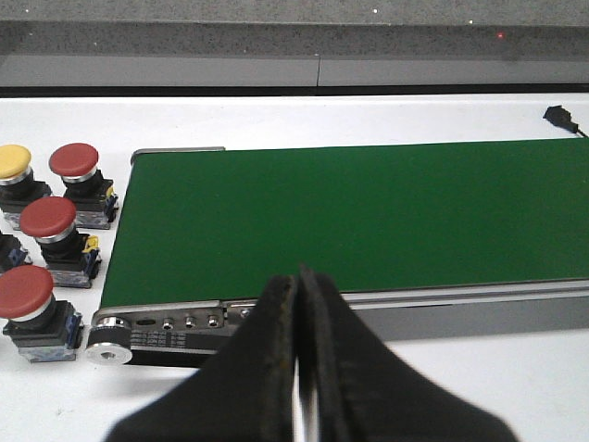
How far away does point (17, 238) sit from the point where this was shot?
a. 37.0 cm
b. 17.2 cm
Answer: a.
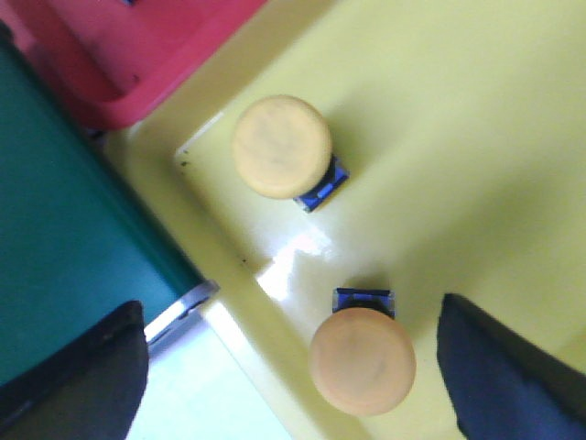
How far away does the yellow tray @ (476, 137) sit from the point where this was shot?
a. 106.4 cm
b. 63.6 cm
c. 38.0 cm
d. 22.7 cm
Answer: d.
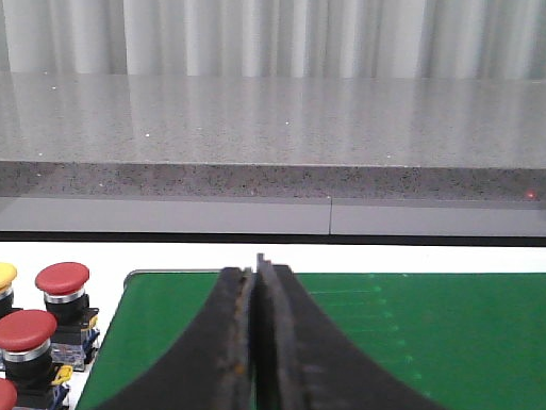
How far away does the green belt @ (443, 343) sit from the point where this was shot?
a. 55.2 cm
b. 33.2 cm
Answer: b.
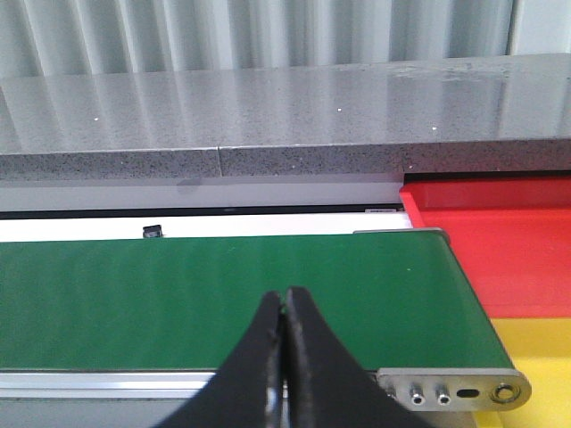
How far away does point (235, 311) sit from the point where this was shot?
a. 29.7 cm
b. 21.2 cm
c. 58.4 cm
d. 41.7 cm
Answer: a.
